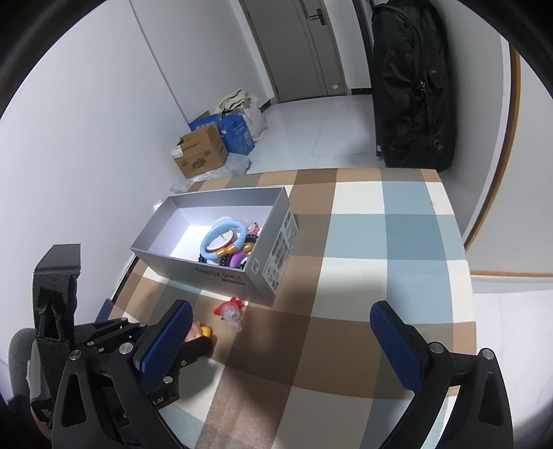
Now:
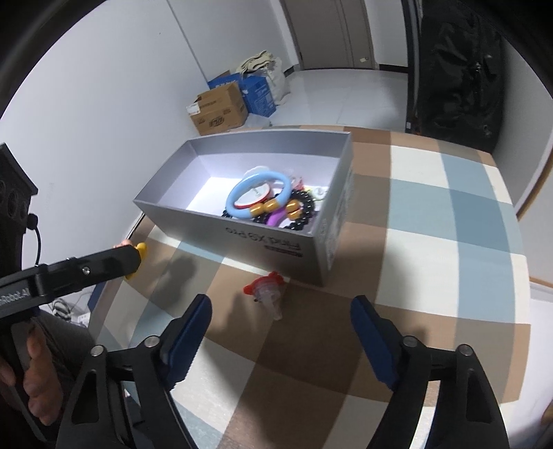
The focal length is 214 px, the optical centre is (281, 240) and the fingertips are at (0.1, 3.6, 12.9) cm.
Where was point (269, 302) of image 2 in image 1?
[231, 319]
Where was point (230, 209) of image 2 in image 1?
[203, 252]
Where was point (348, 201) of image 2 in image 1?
[291, 239]
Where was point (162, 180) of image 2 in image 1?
[151, 230]
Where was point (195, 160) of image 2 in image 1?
[176, 212]
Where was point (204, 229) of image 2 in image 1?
[185, 269]
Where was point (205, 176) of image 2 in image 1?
[185, 225]
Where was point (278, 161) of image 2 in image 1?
[237, 212]
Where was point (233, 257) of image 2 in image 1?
[207, 289]
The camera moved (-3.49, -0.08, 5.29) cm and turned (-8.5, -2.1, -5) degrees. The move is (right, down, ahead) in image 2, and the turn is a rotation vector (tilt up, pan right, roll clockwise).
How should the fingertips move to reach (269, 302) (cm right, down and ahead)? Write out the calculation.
Match in image 1: (231, 319)
Lens distortion: too large to triangulate
Estimated depth ≈ 13.3 cm
Right of the camera ≈ -0.8 cm
Down from the camera ≈ 4.0 cm
Offset = (right, down, depth) - fingertips = (-0.8, 4.0, 13.3) - (0.1, 3.6, 12.9) = (-0.9, 0.4, 0.4) cm
Is that point where the fingertips would close? yes
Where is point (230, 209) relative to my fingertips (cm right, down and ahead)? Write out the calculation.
Match in image 1: (203, 252)
Lens distortion: too large to triangulate
Estimated depth ≈ 17.6 cm
Right of the camera ≈ -4.4 cm
Down from the camera ≈ -2.6 cm
Offset = (right, down, depth) - fingertips = (-4.4, -2.6, 17.6) - (0.1, 3.6, 12.9) = (-4.5, -6.2, 4.7) cm
Is that point where the fingertips would close? no
